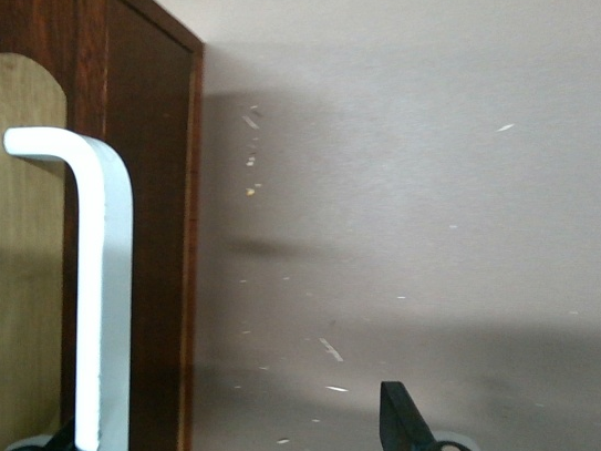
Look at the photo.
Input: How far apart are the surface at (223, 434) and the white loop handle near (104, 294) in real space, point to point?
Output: Around 196 millimetres, point to point.
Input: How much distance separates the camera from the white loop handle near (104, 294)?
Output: Roughly 107 millimetres from the viewpoint.
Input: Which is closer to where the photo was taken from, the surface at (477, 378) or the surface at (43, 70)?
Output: I'd say the surface at (43, 70).
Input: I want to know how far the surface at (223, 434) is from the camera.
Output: 266 millimetres.
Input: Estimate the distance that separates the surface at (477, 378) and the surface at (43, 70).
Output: 233 millimetres
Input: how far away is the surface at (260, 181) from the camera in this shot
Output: I'd say 259 millimetres.
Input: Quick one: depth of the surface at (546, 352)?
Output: Roughly 216 millimetres.
